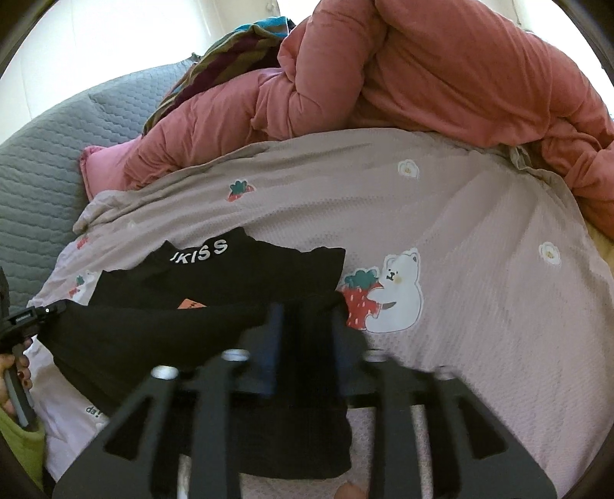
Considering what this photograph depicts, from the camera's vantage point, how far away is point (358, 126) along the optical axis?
434 mm

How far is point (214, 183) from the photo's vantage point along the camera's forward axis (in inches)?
17.54

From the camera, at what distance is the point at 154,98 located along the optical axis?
0.903m

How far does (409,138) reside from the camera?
14.21 inches

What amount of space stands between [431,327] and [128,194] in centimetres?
75.9

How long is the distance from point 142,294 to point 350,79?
48.1 cm

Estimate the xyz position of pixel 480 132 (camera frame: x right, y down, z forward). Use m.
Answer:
(0.302, -0.204, 0.290)

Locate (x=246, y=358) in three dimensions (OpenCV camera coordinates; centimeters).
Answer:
(-2.1, 3.8, 7.5)

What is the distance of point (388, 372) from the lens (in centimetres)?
6.9

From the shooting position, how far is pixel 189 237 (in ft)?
1.093

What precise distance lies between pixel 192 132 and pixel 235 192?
0.224 meters

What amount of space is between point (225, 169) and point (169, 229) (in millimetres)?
175

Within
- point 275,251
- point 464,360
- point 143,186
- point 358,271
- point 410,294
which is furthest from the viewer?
point 143,186

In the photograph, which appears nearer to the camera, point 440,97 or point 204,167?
point 440,97

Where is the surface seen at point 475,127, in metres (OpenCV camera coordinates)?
(0.293, -0.212, 0.289)

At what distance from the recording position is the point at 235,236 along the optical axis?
0.295m

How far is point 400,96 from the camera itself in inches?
14.06

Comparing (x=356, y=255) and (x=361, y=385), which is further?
(x=356, y=255)

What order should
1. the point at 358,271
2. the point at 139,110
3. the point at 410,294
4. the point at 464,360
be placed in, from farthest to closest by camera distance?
the point at 139,110 → the point at 358,271 → the point at 410,294 → the point at 464,360

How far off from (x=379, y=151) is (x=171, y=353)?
1.318ft

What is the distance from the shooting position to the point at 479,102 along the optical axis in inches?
9.59

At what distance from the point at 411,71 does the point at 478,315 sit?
0.402 meters

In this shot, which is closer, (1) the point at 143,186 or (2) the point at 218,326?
(2) the point at 218,326
